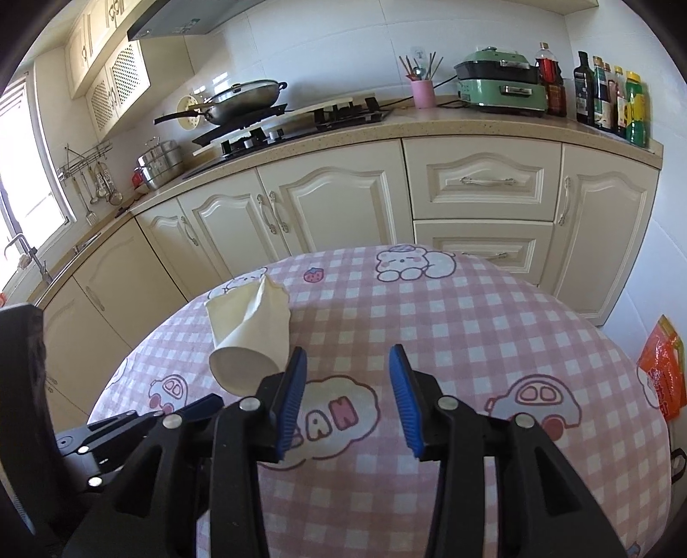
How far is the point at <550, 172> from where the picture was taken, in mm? 450 millimetres or so.
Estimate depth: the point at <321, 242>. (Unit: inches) The camera is 31.3 inches from the point at <321, 242>.
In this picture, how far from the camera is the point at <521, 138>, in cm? Looks like 42.7 centimetres.
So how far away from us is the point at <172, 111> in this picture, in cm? 107.1 centimetres, roughly.
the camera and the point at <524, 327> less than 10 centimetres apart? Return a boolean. False
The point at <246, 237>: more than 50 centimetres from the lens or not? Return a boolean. True
